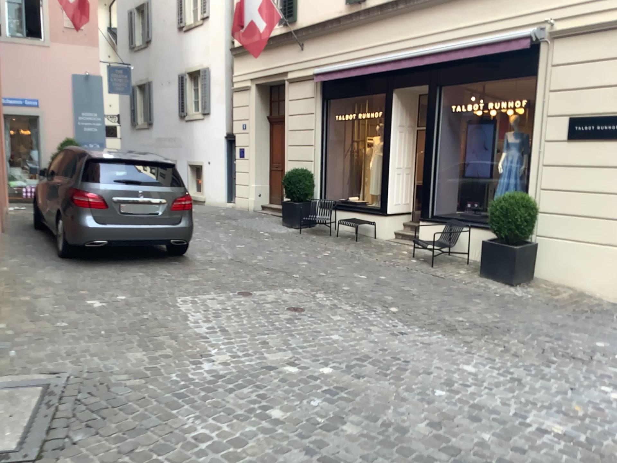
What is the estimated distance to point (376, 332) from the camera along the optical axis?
4.64 m

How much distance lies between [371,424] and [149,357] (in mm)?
1649

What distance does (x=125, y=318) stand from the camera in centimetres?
444

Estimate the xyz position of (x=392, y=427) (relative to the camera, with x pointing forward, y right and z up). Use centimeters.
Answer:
(283, 50, -108)

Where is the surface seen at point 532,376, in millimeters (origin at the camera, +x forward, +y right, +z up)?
(3887, 1749, -1102)

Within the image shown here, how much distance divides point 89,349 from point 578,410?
11.0ft

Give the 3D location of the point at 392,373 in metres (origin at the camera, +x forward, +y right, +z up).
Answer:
(3.65, 0.64, -1.02)

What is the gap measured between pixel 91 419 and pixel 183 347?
121 cm

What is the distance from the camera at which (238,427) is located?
2.67 m

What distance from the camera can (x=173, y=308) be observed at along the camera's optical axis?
4855 millimetres

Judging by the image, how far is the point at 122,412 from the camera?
274cm

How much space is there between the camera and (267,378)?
3.36 m

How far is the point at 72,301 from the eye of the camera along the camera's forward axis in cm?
480

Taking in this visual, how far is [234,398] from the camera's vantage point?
302 centimetres

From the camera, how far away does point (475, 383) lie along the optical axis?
142 inches
